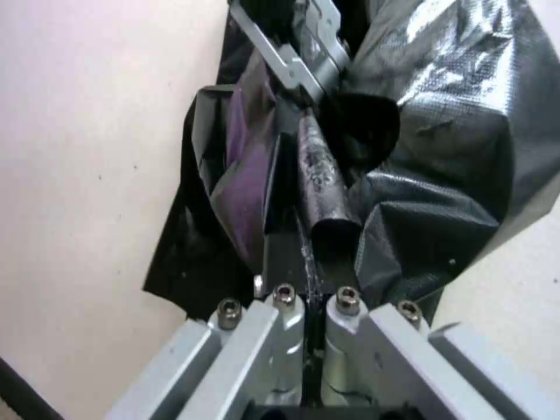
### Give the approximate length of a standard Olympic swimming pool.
50 metres

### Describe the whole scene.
Shiny black plastic, crumpled and folded, lies against a pale, lightly speckled surface. Grey metal gripper parts with bolts reach in from the bottom of the view, and another grey metal mechanism is at the top, over the plastic.

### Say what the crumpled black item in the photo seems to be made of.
It seems to be made of thin, shiny plastic.

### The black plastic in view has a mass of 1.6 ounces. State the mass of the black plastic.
The black plastic has a mass of 1.6 ounces.

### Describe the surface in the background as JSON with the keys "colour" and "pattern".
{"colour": "pale off-white with a pinkish tint", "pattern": "mostly plain, with a few small dark specks"}

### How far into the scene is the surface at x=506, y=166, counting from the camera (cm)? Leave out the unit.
13.5

